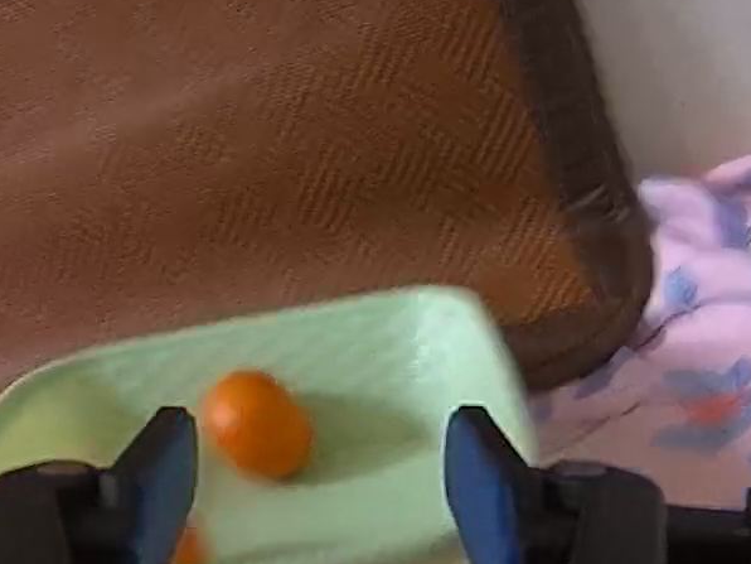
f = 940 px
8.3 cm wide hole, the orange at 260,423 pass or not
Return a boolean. true
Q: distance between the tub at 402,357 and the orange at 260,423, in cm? approximately 5 cm
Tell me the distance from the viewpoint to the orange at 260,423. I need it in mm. approximately 315 mm
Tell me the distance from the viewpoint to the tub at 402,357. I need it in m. approximately 0.32 m
